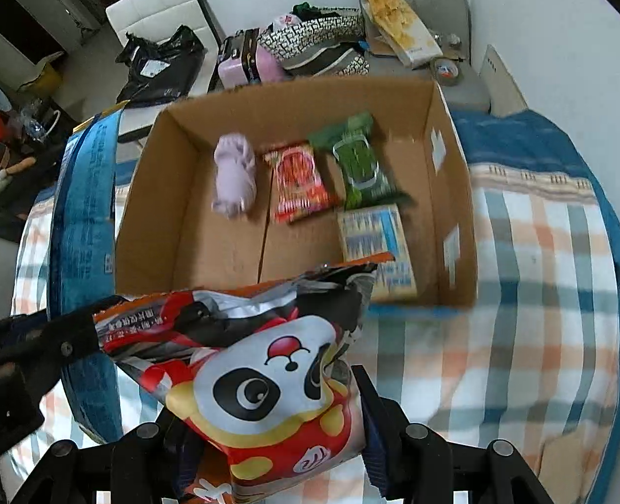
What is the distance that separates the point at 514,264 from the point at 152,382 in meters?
0.36

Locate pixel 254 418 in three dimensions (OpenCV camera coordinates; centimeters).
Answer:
(-1.3, 4.0, 6.5)

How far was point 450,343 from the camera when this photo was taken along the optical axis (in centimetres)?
28.8

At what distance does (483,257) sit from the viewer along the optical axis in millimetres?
301

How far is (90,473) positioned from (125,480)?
0.054 ft

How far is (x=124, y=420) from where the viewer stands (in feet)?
0.99

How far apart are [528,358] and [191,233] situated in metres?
0.45

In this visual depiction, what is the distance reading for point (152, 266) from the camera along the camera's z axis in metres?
0.32

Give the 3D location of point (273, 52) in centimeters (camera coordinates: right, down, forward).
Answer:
(-9.7, -64.9, 82.4)

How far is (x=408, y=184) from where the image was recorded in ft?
1.17

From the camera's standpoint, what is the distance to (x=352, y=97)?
0.33 m

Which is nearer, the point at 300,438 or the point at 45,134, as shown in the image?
the point at 300,438

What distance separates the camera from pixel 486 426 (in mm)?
266

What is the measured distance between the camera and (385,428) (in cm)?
7.5

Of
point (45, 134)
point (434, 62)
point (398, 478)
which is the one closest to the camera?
point (398, 478)

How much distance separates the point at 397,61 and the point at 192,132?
0.83 metres

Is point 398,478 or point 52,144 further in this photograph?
point 52,144

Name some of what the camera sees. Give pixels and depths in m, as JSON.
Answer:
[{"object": "panda snack bag", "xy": [264, 383], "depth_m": 0.069}]
